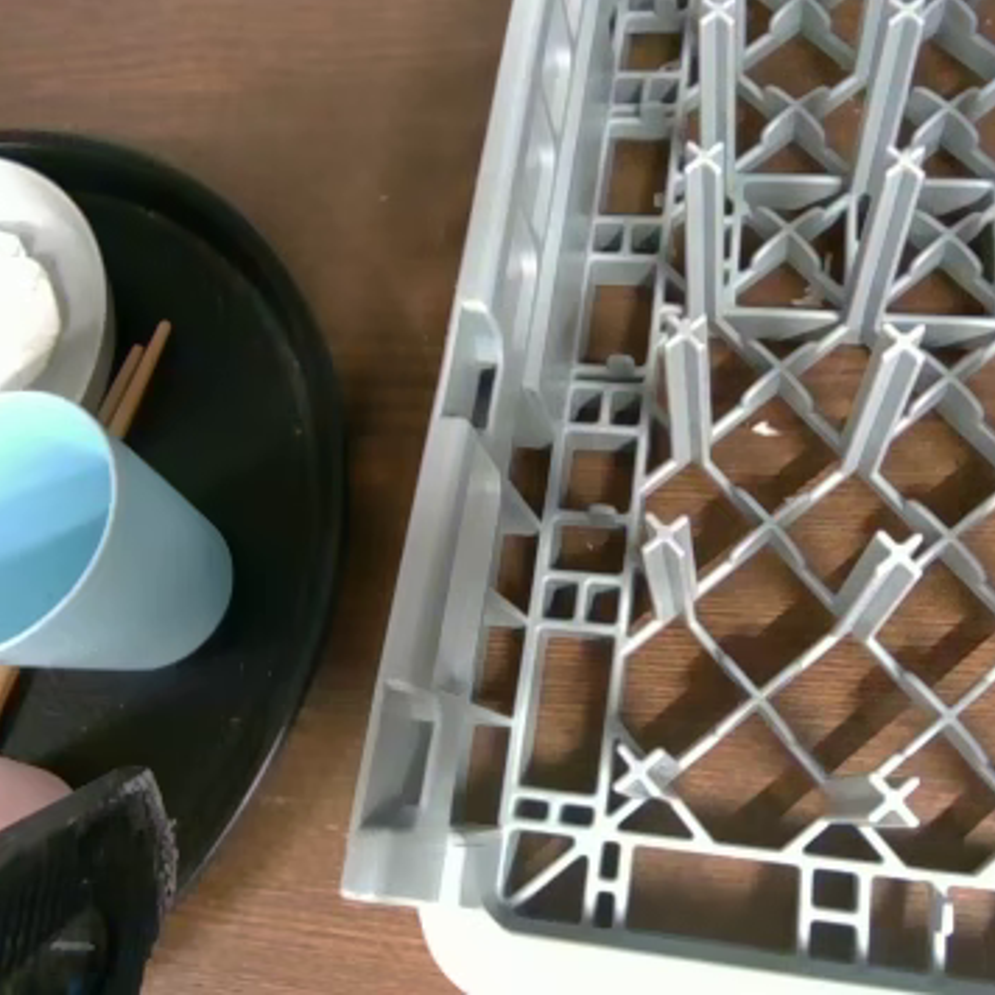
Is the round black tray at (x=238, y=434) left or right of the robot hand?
left
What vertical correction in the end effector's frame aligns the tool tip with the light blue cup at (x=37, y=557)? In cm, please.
down: 7.0 cm
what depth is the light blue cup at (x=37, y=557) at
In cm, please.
29.1 cm
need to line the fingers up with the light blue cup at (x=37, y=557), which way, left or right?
left
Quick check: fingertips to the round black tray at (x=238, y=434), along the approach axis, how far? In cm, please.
24.5 cm
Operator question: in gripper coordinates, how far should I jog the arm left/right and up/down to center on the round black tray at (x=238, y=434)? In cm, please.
left: 13.4 cm, down: 5.1 cm
